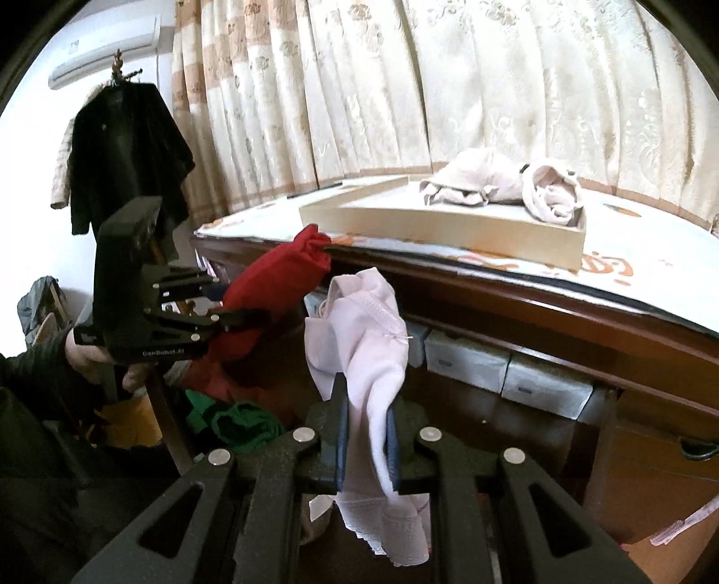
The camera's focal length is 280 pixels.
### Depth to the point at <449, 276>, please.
~18.3 cm

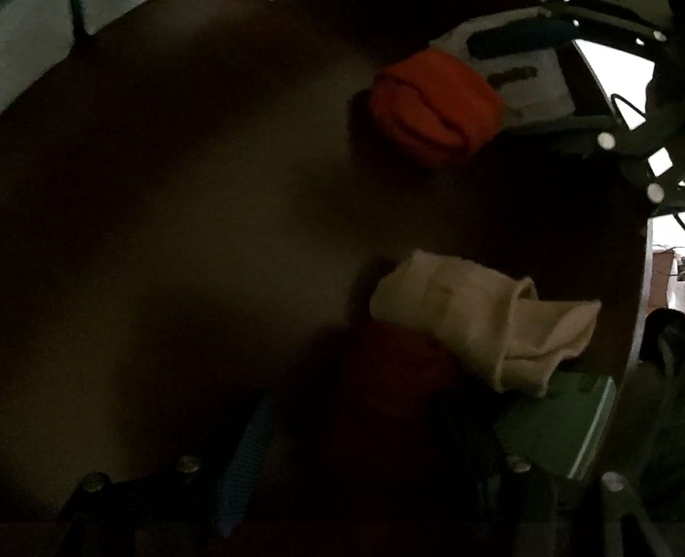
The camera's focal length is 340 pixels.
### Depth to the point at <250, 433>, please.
~9.5 cm

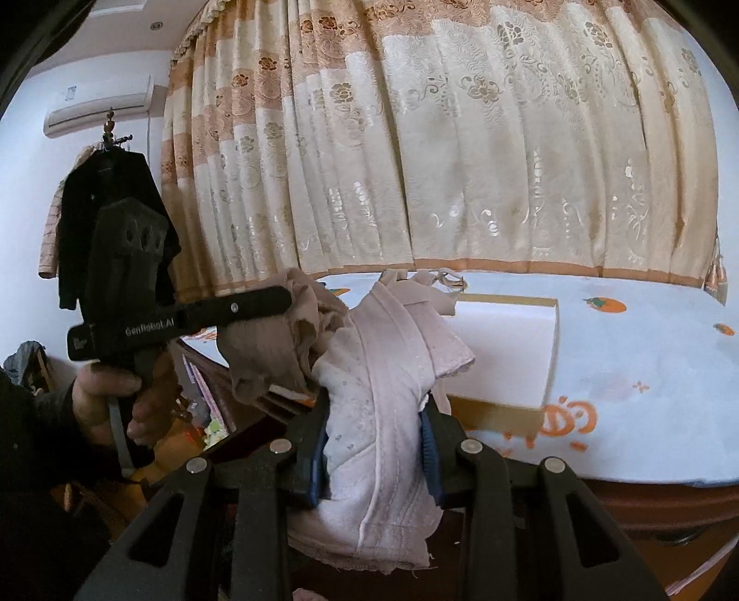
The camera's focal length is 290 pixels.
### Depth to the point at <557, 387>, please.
~22.5 cm

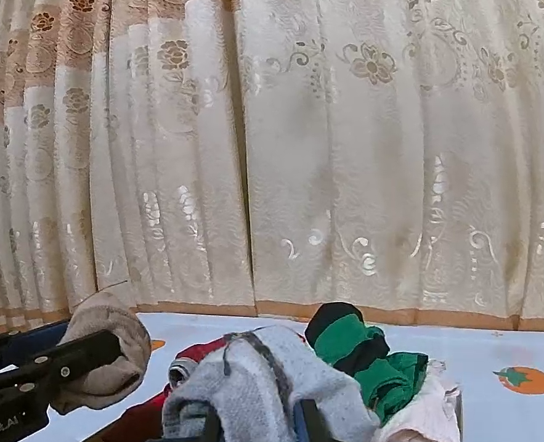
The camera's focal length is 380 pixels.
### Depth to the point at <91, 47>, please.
~91.2 cm

